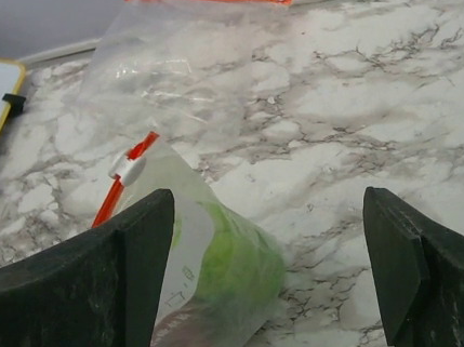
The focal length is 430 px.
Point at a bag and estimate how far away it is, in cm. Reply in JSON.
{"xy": [167, 71], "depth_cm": 60.4}
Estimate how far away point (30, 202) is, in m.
0.558
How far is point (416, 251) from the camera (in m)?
0.092
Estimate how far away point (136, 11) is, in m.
0.572
